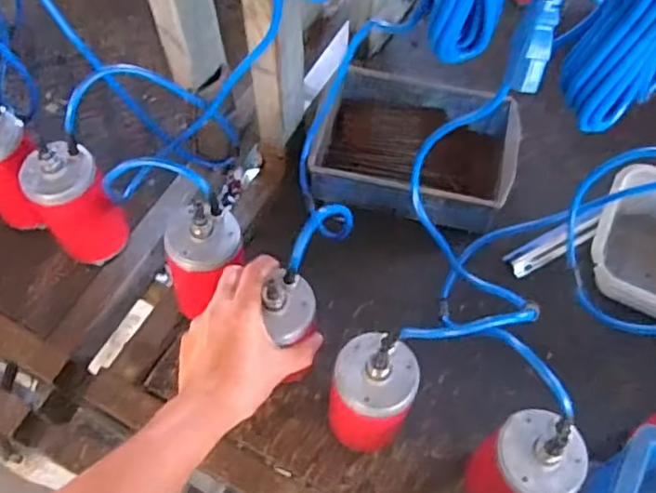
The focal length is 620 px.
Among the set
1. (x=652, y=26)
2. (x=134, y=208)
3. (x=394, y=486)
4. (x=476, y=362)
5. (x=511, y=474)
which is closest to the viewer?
(x=652, y=26)

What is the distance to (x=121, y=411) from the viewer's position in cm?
66.8

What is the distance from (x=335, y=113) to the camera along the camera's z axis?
2.693ft

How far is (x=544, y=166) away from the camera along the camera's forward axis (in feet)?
2.722

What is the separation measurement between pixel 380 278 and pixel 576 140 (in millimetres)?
339

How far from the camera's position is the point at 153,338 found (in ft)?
2.306

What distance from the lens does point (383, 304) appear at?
71.6cm

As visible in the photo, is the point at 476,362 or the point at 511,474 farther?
the point at 476,362

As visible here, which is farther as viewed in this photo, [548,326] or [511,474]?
[548,326]

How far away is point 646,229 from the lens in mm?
778

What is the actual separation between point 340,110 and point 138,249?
12.39 inches

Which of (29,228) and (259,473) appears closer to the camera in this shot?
(259,473)

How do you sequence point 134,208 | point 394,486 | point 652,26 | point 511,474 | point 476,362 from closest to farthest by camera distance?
point 652,26
point 511,474
point 394,486
point 476,362
point 134,208

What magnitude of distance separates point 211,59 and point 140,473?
44.9 centimetres

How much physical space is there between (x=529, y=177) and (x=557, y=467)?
1.417 ft

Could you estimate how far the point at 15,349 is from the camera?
0.696 metres

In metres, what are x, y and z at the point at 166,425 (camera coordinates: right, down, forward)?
(-0.122, 0.135, 0.469)

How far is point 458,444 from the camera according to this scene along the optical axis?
65.0cm

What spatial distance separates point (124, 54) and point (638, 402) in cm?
79.5

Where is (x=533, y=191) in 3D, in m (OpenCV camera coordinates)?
(0.276, -0.074, 0.830)

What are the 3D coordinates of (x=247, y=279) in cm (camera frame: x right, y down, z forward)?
(-7.1, 2.9, 55.1)

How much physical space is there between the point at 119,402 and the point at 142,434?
226 mm

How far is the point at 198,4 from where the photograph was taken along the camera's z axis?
624mm
